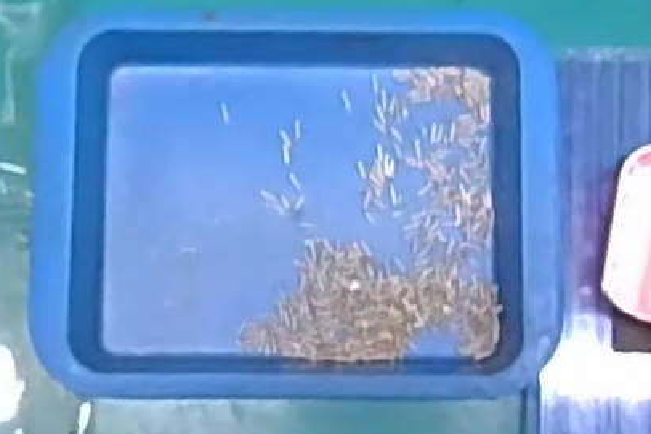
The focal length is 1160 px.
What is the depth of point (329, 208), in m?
0.35
